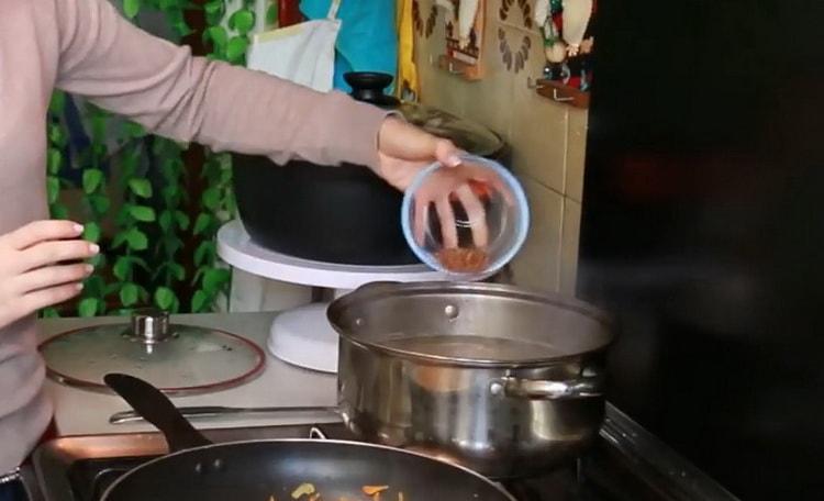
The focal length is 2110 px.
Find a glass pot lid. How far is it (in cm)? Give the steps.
Location: (152, 355)
Endpoints: (40, 348), (264, 359)
Size in pixels = sqrt((264 - 40)^2 + (359 - 348)^2) = 224 px
Actual size: about 23.8 cm
Distance from the camera = focal length * actual size / size in pixels = 2110 * 23.8 / 224 = 224.2 cm
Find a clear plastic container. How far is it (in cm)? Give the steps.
Location: (466, 218)
Endpoints: (401, 218), (529, 216)
Size in pixels = sqrt((529 - 401)^2 + (218 - 216)^2) = 128 px
Actual size: about 12.2 cm
Distance from the camera = focal length * actual size / size in pixels = 2110 * 12.2 / 128 = 201.1 cm
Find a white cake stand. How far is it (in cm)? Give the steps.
Location: (310, 319)
Endpoints: (218, 253), (444, 279)
Size in pixels = sqrt((444 - 218)^2 + (279 - 253)^2) = 227 px
Actual size: about 24.2 cm
Distance from the camera = focal length * actual size / size in pixels = 2110 * 24.2 / 227 = 224.9 cm
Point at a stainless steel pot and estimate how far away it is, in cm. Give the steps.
Location: (471, 373)
Endpoints: (340, 353), (601, 392)
Size in pixels = sqrt((601 - 340)^2 + (392 - 353)^2) = 264 px
Actual size: about 22.4 cm
Distance from the camera = focal length * actual size / size in pixels = 2110 * 22.4 / 264 = 179.0 cm
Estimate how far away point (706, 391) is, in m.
1.808
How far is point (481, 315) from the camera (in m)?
1.955
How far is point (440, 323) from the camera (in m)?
1.964
